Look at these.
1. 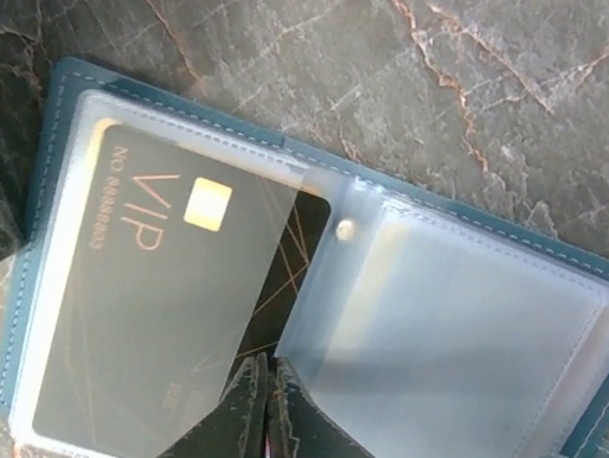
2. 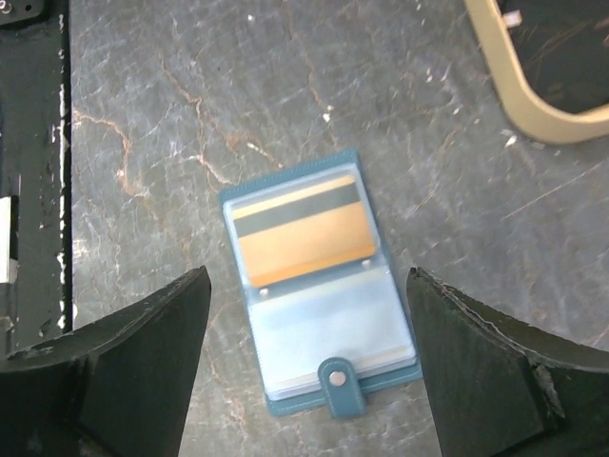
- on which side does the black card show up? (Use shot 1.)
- left
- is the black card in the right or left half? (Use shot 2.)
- right
